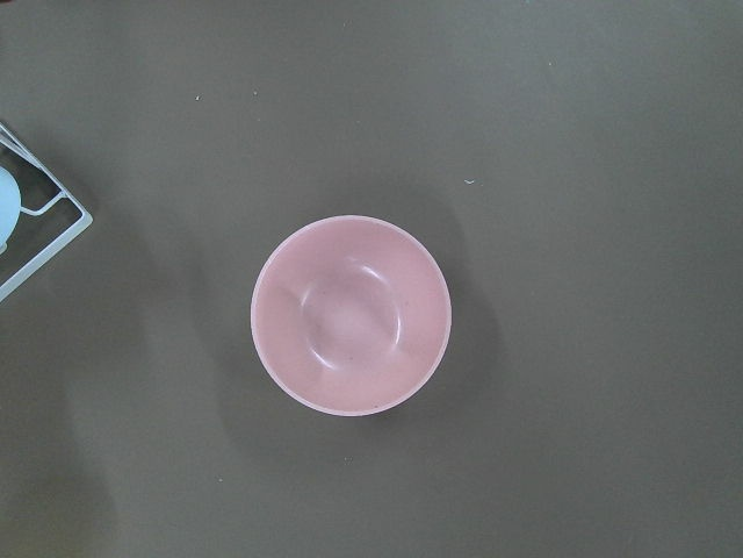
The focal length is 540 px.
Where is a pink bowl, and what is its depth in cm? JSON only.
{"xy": [352, 307], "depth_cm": 41.5}
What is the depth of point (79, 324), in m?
0.403
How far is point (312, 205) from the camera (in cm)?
43.2
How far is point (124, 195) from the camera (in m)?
0.423
